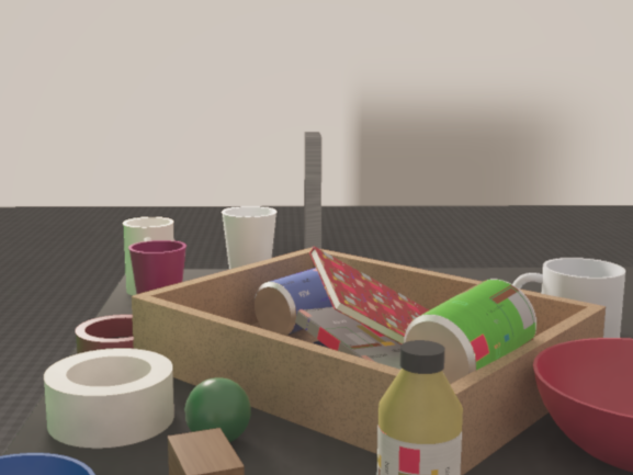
- Where along the depth axis is the cup at column 248, row 235, counting from the camera?
- 117.5 cm.
- At what distance from the camera does the bottle at column 419, row 427 appear?
- 55.3 cm.
- Please report the distance between the lens and the ball at column 218, row 408.
- 70.7 cm.
- Please verify whether the lens is less than 50 cm from pixel column 139, row 314.
- No.
